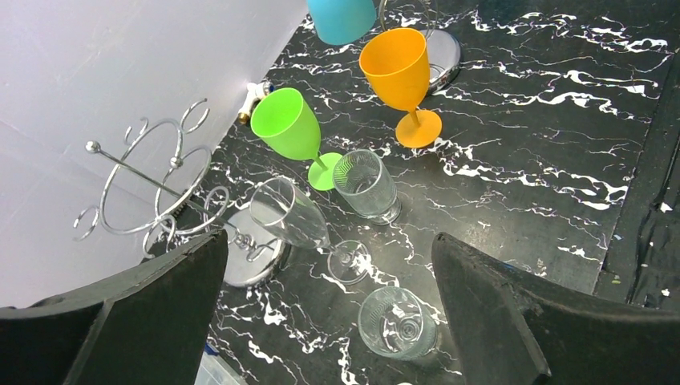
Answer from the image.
- Lateral offset, tool tip to the green cup? (Unit: cm)
- left: 7.2 centimetres
- Along the line the hand is pointing, how far ahead of the fingertips does the green cup lie? (Unit: cm)
- 33.2 centimetres
